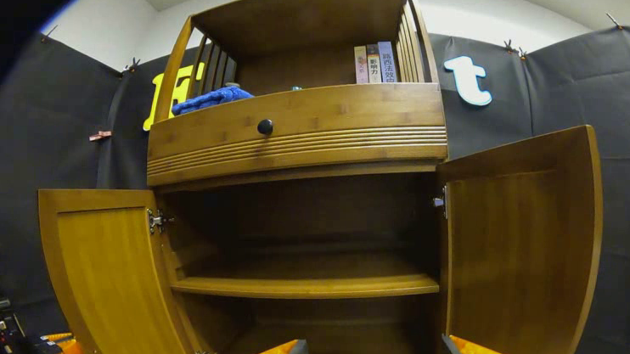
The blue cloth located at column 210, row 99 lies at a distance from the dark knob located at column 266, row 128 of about 19.5 cm.
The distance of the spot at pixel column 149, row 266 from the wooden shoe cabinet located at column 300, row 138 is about 40.7 cm.
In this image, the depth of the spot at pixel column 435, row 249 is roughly 42.2 cm.
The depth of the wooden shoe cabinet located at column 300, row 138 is 43.9 cm.
